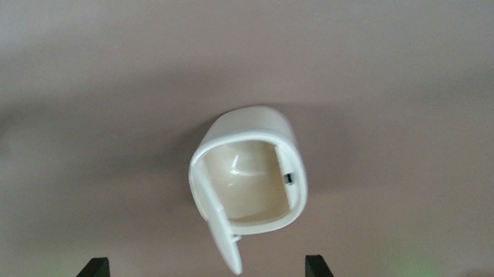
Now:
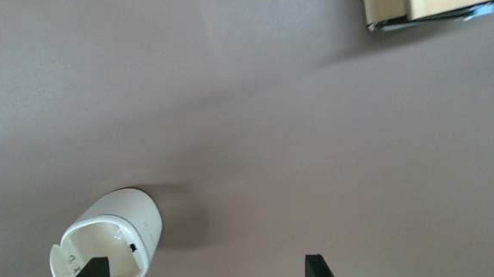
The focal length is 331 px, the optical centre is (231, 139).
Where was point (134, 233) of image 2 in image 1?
[299, 158]
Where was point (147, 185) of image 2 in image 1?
[282, 104]
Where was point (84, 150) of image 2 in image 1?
[206, 48]
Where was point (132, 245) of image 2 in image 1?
[288, 175]
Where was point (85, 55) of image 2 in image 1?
out of view
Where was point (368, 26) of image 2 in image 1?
out of view
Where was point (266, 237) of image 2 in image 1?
[423, 184]
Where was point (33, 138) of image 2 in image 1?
[139, 26]
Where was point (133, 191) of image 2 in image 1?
[268, 108]
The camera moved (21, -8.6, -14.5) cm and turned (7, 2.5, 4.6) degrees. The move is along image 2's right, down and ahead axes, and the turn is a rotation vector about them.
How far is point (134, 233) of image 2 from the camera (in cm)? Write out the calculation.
Match in image 1: (299, 158)
Lens distortion: small
Corrected for the turn = (299, 158) rotated by (-7, -2.5, -4.6) degrees = (288, 194)
Parallax in x = 288 − 134 = 154 px
Pixels from centre = 288 − 231 = 57 px
Depth = (focal length × move right − pixels from centre × move ahead) ÷ parallax = (331 × 21 − 57 × (-14.5)) ÷ 154 = (6951 − (-826.5)) ÷ 154 = 7777.5 ÷ 154 = 50.5 cm
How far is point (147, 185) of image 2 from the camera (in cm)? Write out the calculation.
Match in image 1: (282, 104)
Lens distortion: small
Corrected for the turn = (282, 104) rotated by (-7, -2.5, -4.6) degrees = (266, 141)
Parallax in x = 266 − 147 = 119 px
Pixels from centre = 266 − 231 = 35 px
Depth = (focal length × move right − pixels from centre × move ahead) ÷ parallax = (331 × 21 − 35 × (-14.5)) ÷ 119 = (6951 − (-507.5)) ÷ 119 = 7458.5 ÷ 119 = 62.7 cm
